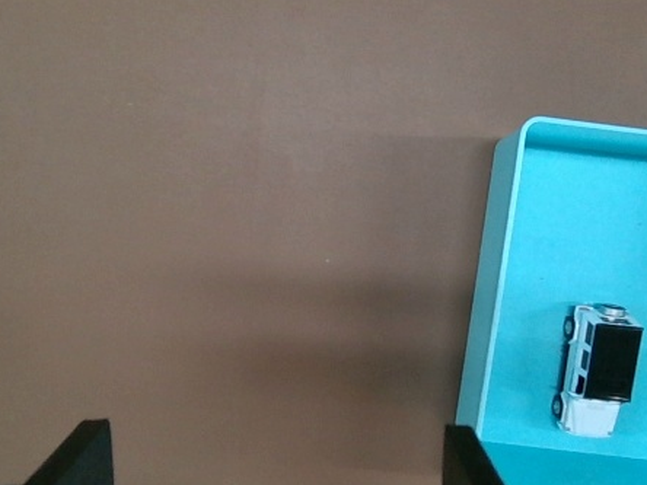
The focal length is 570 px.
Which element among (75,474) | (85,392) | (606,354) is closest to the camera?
(75,474)

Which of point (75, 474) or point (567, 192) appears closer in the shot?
point (75, 474)

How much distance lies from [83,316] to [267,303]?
0.186 m

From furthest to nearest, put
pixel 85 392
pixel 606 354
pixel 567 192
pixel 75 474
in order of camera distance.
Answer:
pixel 85 392 → pixel 567 192 → pixel 606 354 → pixel 75 474

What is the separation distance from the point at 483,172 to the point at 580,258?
0.413ft

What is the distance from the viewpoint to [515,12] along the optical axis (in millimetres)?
519

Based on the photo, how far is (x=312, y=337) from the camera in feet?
1.833

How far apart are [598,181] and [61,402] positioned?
57.3 cm

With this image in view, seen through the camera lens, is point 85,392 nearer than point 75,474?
No

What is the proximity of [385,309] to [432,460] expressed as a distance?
163 mm

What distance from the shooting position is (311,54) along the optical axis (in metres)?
0.528

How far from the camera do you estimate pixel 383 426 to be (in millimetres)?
568

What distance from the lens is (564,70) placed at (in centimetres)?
52.4

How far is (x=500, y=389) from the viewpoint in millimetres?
559

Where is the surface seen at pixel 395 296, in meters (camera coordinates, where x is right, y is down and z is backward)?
(0.070, 0.052, -0.552)

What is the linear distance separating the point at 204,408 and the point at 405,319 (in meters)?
0.221

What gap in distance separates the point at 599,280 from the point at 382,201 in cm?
22.3

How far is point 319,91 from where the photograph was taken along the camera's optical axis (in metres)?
0.532

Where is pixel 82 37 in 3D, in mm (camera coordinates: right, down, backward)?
(-230, -196, -531)

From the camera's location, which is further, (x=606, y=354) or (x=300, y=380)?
(x=300, y=380)

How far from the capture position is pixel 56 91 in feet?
1.763

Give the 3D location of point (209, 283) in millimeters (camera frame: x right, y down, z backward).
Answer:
(-113, 40, -555)

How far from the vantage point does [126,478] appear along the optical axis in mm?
581
